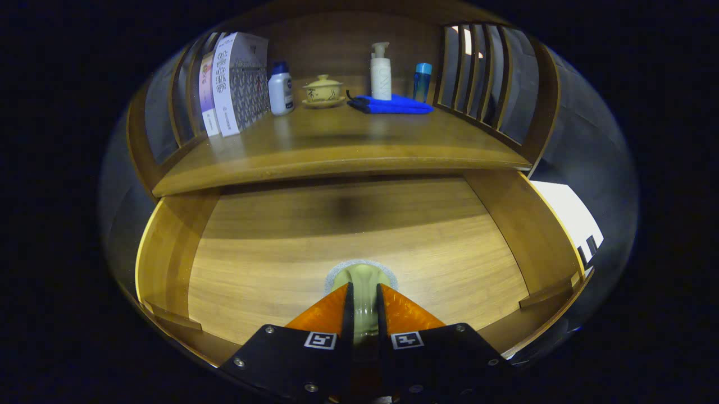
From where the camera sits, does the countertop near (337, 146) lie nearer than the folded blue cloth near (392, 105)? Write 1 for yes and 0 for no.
1
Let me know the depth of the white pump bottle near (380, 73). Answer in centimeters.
~26.2 centimeters.
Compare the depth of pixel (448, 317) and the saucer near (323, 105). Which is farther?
The saucer near (323, 105).
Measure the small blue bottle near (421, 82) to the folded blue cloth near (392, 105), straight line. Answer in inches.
~5.1 inches.
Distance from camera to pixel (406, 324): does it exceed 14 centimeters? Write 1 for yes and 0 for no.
0
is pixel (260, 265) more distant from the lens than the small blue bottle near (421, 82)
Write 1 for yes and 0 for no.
0
